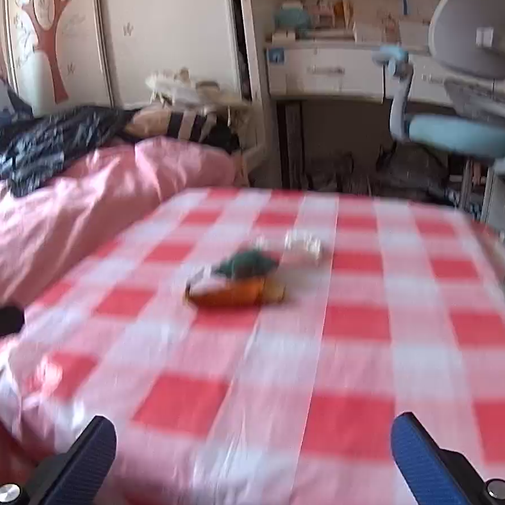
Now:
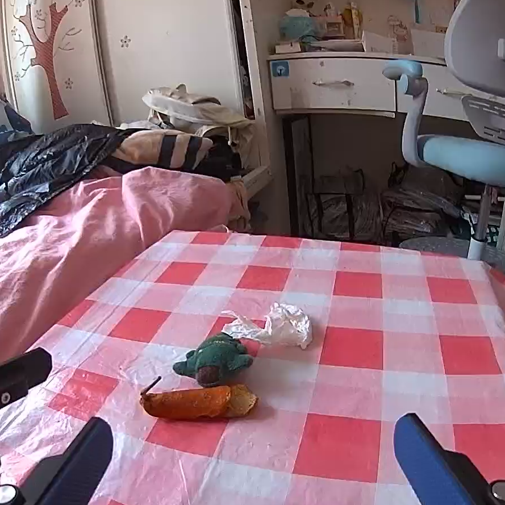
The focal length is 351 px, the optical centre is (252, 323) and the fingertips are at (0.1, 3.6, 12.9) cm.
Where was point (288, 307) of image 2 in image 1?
[301, 233]
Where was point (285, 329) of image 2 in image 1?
[301, 247]
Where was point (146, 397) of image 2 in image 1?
[186, 294]
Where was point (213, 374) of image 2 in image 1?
[247, 272]
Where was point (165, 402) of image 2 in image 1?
[205, 295]
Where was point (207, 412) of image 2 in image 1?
[243, 300]
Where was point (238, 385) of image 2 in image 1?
[268, 279]
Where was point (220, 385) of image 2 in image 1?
[253, 277]
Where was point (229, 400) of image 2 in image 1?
[262, 288]
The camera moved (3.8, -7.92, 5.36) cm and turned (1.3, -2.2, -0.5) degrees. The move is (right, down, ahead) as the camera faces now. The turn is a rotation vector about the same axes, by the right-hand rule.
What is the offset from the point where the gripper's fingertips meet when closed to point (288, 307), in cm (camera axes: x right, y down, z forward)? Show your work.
In image 1: (301, 233)
Lens distortion: small
Corrected for the turn = (301, 233) rotated by (-1.3, 2.2, 0.5) degrees = (315, 241)
Disparity in y = 241 − 307 = -66 px
Pixels from centre = 241 − 323 = -82 px
Depth = (focal length × move down − pixels from centre × move ahead) ÷ disparity = (351 × (-7.92) − (-82) × 5.36) ÷ (-66) = (-2779.92 − (-439.52)) ÷ (-66) = -2340.4 ÷ (-66) = 35.5 cm
Right of the camera = (x − centre x) × depth ÷ focal length = (288 − 252) × 35.5 ÷ 351 = 3.6 cm
Down from the camera = (y − centre y) × depth ÷ focal length = (307 − 323) × 35.5 ÷ 351 = -1.6 cm
From the fingertips = (right, down, depth) − fingertips = (3.6, -1.6, 35.5) − (0.1, 3.6, 12.9) = (3.5, -5.2, 22.6) cm
If I closed now, would that point be between the fingertips? no
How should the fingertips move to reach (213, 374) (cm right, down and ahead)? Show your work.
In image 1: (247, 272)
Lens distortion: small
Corrected for the turn = (247, 272) rotated by (-1.3, 2.2, 0.5) degrees = (261, 280)
Disparity in y = 280 − 374 = -94 px
Pixels from centre = 280 − 323 = -43 px
Depth = (focal length × move down − pixels from centre × move ahead) ÷ disparity = (351 × (-7.92) − (-43) × 5.36) ÷ (-94) = (-2779.92 − (-230.48)) ÷ (-94) = -2549.44 ÷ (-94) = 27.1 cm
Right of the camera = (x − centre x) × depth ÷ focal length = (213 − 252) × 27.1 ÷ 351 = -3.0 cm
Down from the camera = (y − centre y) × depth ÷ focal length = (374 − 323) × 27.1 ÷ 351 = 3.9 cm
From the fingertips = (right, down, depth) − fingertips = (-3.0, 3.9, 27.1) − (0.1, 3.6, 12.9) = (-3.1, 0.3, 14.2) cm
If I closed now, would that point be between the fingertips? no
